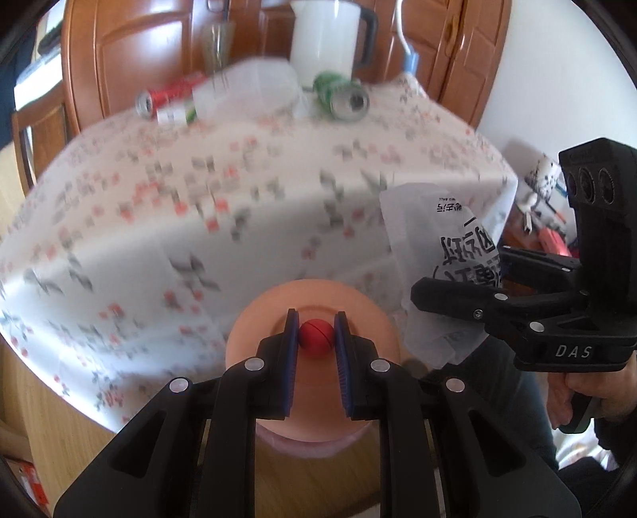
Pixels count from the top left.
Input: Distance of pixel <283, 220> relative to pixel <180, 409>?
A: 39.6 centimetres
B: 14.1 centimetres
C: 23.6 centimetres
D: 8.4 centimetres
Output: B
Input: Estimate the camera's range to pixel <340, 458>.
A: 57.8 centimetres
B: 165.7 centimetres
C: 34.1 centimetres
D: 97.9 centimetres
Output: A
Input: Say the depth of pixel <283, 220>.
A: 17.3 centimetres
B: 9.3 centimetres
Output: A
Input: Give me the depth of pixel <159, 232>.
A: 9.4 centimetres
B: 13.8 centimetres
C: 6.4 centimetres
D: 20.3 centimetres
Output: B
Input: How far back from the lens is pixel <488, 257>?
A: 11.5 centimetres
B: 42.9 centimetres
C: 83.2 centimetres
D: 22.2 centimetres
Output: A
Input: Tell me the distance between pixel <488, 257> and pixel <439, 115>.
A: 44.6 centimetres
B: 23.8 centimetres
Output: A
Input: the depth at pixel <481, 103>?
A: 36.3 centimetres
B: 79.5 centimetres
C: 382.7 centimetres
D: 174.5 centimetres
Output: B
